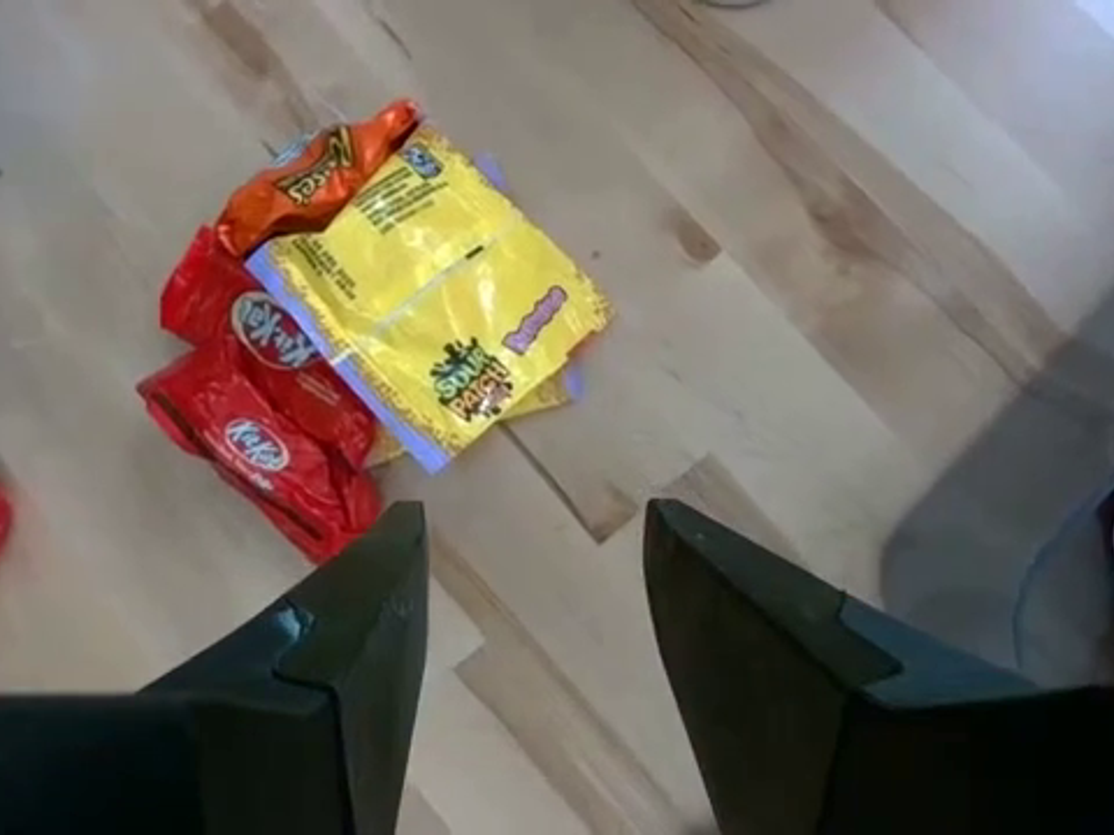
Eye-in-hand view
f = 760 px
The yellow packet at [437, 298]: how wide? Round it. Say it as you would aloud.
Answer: seven centimetres
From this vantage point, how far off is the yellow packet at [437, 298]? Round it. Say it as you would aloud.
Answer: twenty-one centimetres
